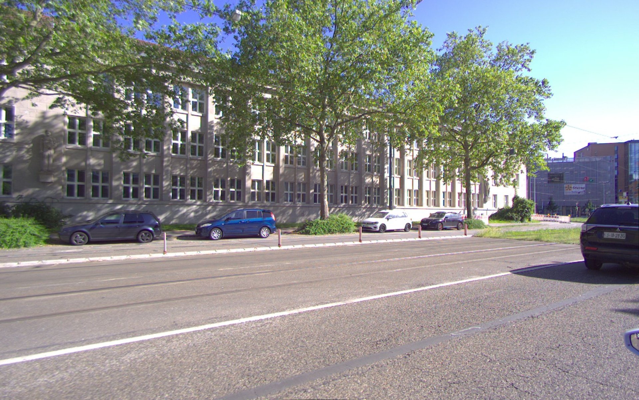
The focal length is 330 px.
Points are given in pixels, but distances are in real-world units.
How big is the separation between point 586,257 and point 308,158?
26.7 metres

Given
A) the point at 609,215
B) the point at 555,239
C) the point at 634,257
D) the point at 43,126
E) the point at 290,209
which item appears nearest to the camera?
the point at 634,257

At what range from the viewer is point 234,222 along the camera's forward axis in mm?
17778

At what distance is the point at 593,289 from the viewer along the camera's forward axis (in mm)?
6438

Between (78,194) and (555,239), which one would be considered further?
(78,194)

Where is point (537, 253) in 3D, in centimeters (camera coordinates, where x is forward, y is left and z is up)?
(1153, -759, -173)

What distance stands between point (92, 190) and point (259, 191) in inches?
551

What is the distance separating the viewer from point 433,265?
9.11 meters

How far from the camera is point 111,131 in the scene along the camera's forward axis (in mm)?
19737

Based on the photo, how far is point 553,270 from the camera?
823 centimetres

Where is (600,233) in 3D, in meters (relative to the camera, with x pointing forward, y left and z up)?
(7.32, -6.23, -0.66)

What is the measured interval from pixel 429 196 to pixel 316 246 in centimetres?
3264

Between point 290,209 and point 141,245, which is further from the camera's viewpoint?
point 290,209

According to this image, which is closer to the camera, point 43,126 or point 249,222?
point 249,222

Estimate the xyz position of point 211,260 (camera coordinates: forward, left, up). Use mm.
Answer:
(9847, 3324, -1669)

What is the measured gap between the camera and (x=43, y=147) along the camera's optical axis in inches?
835

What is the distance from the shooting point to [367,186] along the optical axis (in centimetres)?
4019

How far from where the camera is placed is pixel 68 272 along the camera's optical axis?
26.3ft

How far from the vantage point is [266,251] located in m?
11.8

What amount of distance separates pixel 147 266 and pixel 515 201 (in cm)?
4831

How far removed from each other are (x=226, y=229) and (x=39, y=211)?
10.9 metres

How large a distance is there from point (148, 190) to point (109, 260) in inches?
911

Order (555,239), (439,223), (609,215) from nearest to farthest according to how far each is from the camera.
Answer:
(609,215) → (555,239) → (439,223)
